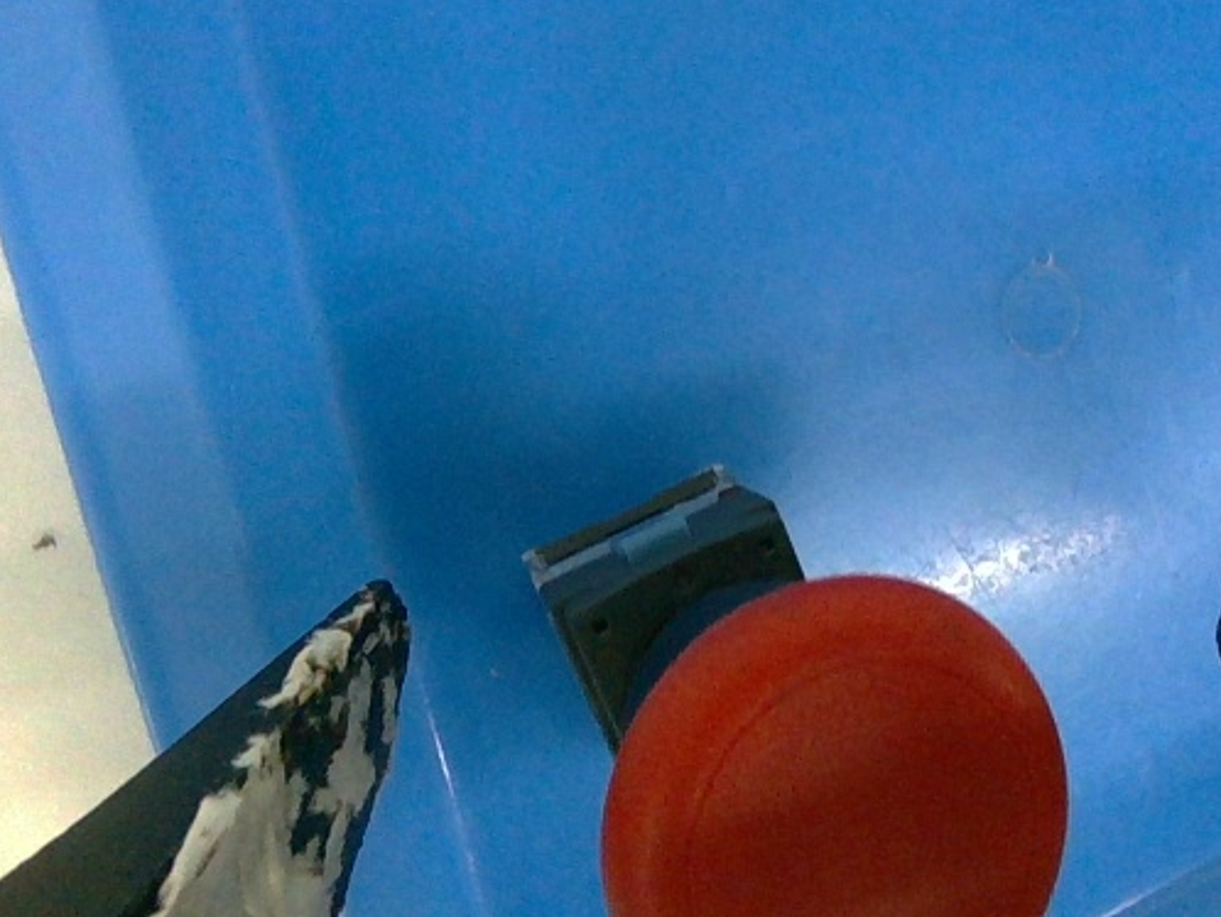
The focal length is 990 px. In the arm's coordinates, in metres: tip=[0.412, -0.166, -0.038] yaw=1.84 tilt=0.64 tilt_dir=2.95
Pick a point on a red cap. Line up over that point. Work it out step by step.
Red cap: at (834, 771)
Spot straight below the gripper: (824, 611)
Error right in the picture: about -0.008 m
Error up in the picture: about -0.008 m
Picture right, in the arm's axes = (cos(yaw), sin(yaw)) = (cos(1.84), sin(1.84)) = (-0.266, 0.964)
Picture up, in the arm's axes = (-sin(yaw), cos(yaw)) = (-0.964, -0.266)
Move = error right * picture right + error up * picture up = -0.008 * (-0.266, 0.964) + (-0.008) * (-0.964, -0.266) = (0.010, -0.006) m
Target = tip + move = (0.412, -0.166) + (0.010, -0.006) = (0.422, -0.172) m
Length of the move = sqrt(0.010^2 + (-0.006)^2) = 0.012 m
Lined up before the move (within 0.02 m)? 0.012 < 0.02, so yes
